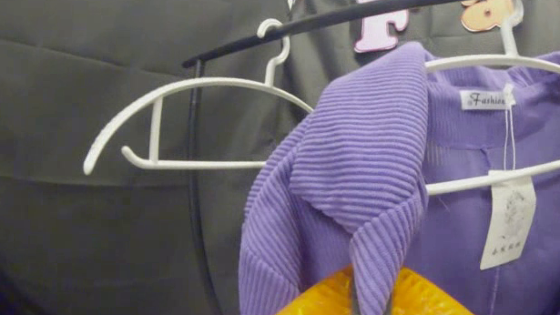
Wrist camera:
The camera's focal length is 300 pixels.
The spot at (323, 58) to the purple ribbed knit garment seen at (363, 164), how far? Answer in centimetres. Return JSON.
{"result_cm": 113.6}
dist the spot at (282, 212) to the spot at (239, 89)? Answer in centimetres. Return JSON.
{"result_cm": 104.8}
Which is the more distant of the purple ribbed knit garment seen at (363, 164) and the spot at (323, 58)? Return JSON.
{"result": "spot at (323, 58)"}
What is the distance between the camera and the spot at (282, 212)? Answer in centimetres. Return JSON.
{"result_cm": 16.3}
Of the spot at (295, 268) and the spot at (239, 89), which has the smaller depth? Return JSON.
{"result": "spot at (295, 268)"}
